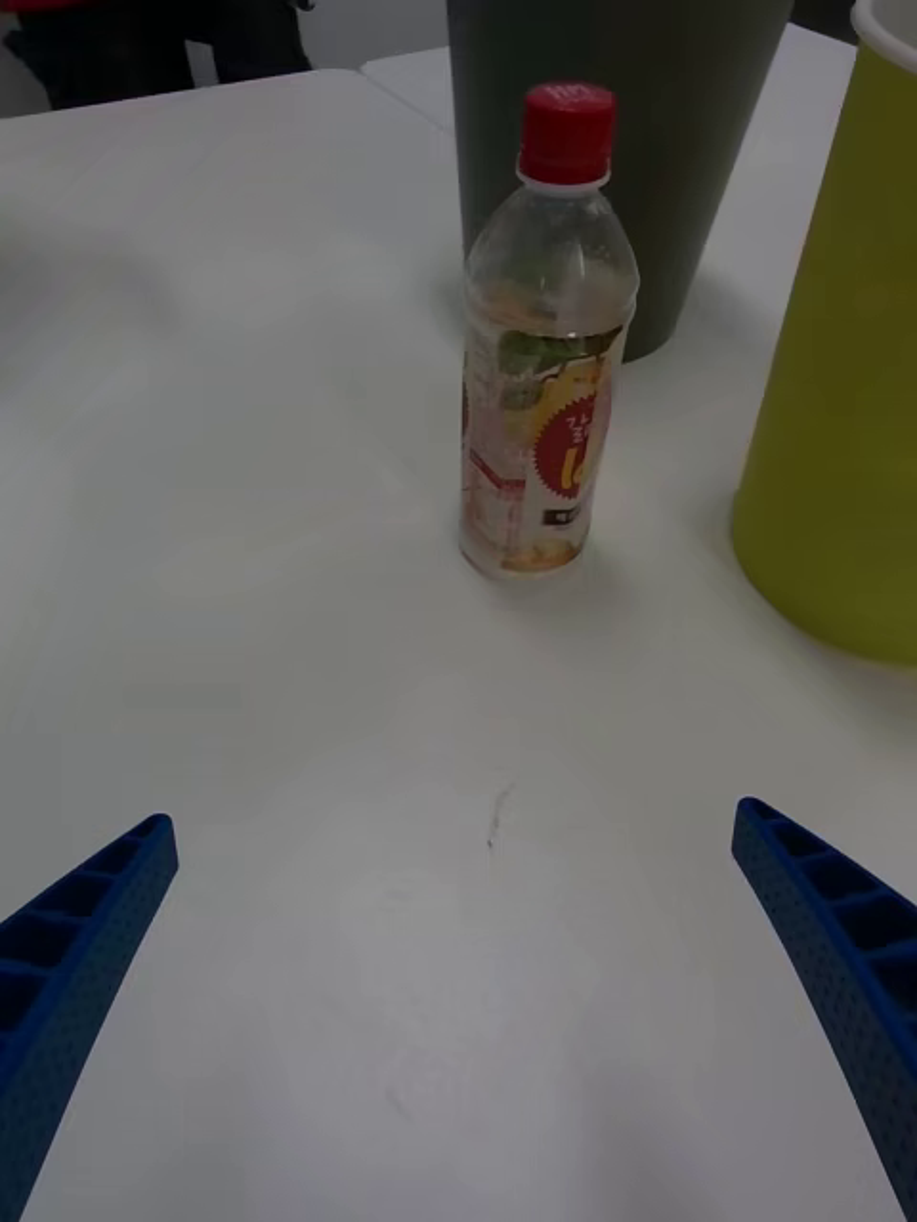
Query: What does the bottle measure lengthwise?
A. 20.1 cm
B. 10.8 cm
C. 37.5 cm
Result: A.
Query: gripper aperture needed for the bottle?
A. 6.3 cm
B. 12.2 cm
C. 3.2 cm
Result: A.
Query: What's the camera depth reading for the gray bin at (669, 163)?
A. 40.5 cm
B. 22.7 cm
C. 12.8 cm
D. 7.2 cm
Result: A.
